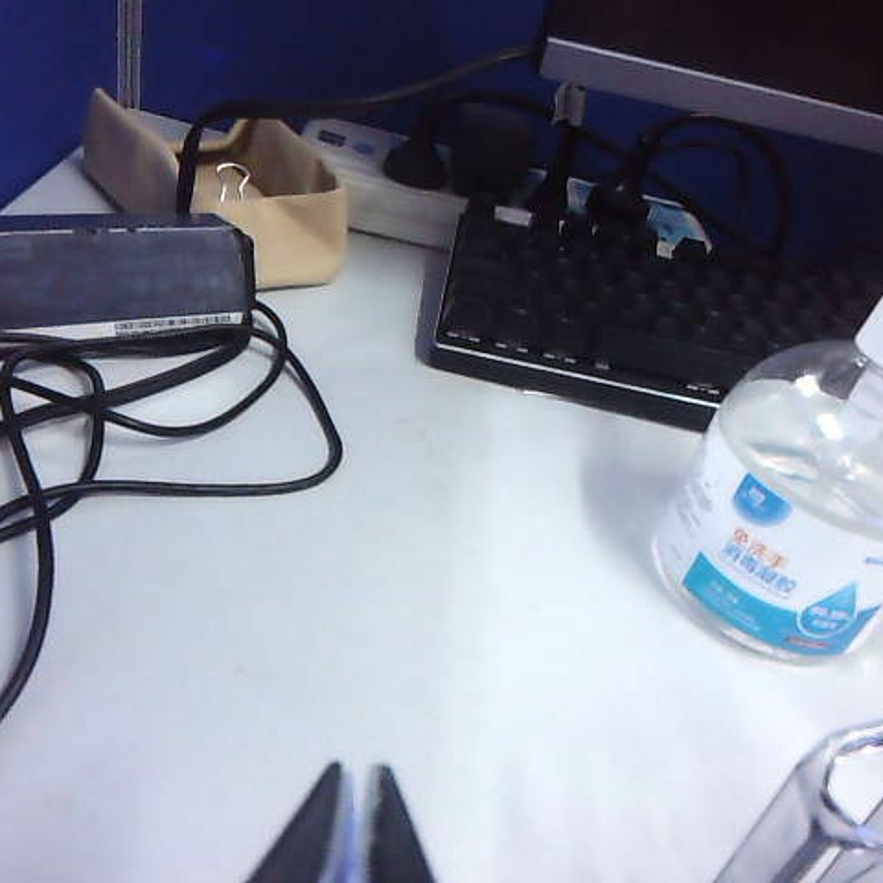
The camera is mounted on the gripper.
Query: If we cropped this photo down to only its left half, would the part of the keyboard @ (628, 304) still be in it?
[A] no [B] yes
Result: [A] no
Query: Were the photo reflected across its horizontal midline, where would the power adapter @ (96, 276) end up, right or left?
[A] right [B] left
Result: [B] left
